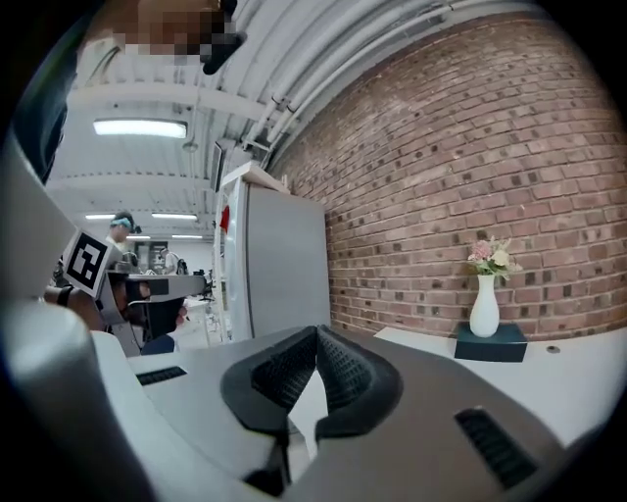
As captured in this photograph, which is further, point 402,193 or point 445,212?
point 402,193

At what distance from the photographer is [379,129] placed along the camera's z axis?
2.408ft

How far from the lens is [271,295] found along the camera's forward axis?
28.00 inches

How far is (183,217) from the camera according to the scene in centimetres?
332.2

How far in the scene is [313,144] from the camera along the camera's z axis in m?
1.241

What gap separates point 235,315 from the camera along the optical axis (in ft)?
2.246

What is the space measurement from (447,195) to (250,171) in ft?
2.962

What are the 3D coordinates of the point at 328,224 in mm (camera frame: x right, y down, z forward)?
(80, -199, 1077)

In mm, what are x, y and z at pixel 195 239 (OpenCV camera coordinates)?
(-3639, -341, 3703)

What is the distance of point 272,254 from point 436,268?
2.527 ft

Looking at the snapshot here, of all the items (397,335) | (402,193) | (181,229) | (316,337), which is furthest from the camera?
(181,229)

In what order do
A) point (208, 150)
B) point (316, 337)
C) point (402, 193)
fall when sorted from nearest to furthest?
point (316, 337) → point (402, 193) → point (208, 150)

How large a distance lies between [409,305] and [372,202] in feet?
1.904

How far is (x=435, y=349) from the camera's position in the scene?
1.403ft

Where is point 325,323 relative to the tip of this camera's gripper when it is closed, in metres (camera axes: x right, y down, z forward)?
(0.059, 0.416, 0.810)

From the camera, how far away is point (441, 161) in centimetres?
50.3

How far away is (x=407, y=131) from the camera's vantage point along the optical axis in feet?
2.000

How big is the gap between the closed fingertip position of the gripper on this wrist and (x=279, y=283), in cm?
67.7

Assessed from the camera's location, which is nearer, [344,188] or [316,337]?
[316,337]

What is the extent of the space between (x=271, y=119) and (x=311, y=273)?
1.626 meters

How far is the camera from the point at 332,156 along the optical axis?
1.054 metres

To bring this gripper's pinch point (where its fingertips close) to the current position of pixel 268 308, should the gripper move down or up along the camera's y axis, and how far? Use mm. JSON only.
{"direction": "down", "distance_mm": 230}

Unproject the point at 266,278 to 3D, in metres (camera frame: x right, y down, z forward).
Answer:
(-0.250, 0.137, 0.704)

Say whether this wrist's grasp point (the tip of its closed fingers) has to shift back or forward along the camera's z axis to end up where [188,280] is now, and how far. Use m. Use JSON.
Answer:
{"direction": "forward", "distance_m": 0.056}

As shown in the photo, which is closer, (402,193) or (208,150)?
(402,193)

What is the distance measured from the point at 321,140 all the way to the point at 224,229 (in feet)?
3.609

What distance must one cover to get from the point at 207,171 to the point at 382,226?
10.458ft
